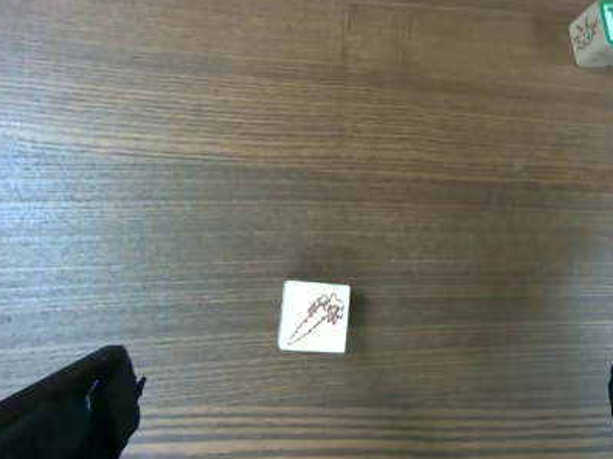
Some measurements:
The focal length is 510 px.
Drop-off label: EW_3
Query: Does the direction the gripper faces take it within 4 cm of the spot at (315, 317)? Return a boolean.
Result: false
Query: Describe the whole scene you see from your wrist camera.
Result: You are looking down at a dark brown surface with a wood grain. A white block with a carrot drawn on it sits near the middle, and another block with green on one side is partly in view at the top right corner. Black gripper parts show at the lower left and right edges.
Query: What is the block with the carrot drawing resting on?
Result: It is resting on a brown wood-grain surface.
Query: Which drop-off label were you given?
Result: EW_3
Query: How far ahead, along the approach direction, is the spot at (315, 317) from the gripper fingers? Use a full sentence.
Result: The approach depth from the fingertips to the spot at (315, 317) is about 10.6 cm.
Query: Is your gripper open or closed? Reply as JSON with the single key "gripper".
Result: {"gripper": "open"}
